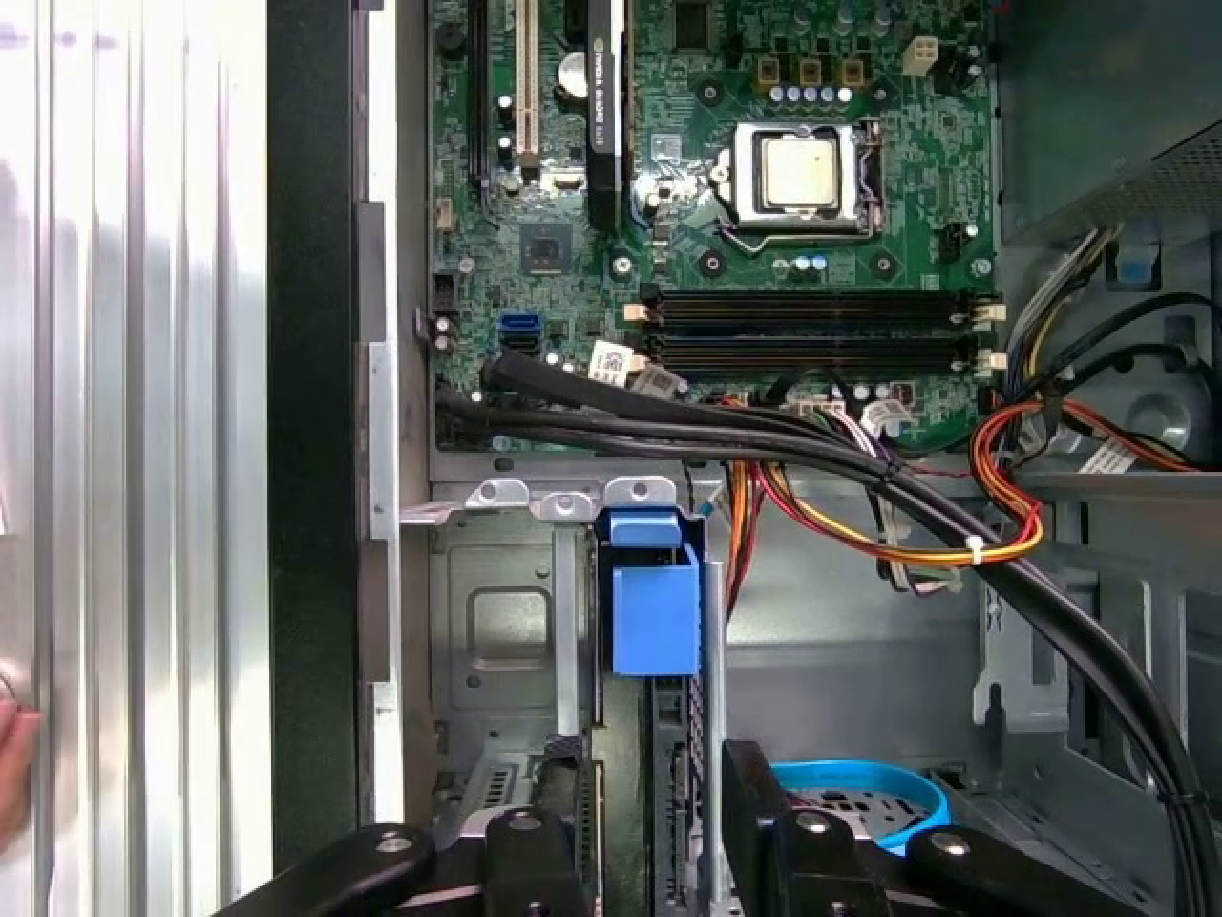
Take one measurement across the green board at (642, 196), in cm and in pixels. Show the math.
Real size ≈ 24.4 cm
Opposite edges: (434, 196), (990, 196)
Size in the image = 990 - 434 = 556 px
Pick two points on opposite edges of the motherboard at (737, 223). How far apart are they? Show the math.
Real size ≈ 24.4 cm
Opposite edges: (432, 223), (991, 223)
Size in the image = 991 - 432 = 559 px
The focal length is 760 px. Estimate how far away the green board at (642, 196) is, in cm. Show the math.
Distance = focal length * real size / size in the image = 760 * 24.4 / 556 = 33.4 cm
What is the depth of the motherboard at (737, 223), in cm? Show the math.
Distance = focal length * real size / size in the image = 760 * 24.4 / 559 = 33.2 cm
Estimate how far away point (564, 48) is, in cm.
32.3
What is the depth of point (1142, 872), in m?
0.248
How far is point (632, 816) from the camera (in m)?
0.186
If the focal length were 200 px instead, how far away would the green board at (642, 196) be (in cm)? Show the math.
Distance = focal length * real size / size in the image = 200 * 24.4 / 556 = 8.8 cm
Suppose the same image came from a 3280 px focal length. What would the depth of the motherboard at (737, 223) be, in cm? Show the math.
Distance = focal length * real size / size in the image = 3280 * 24.4 / 559 = 143.2 cm
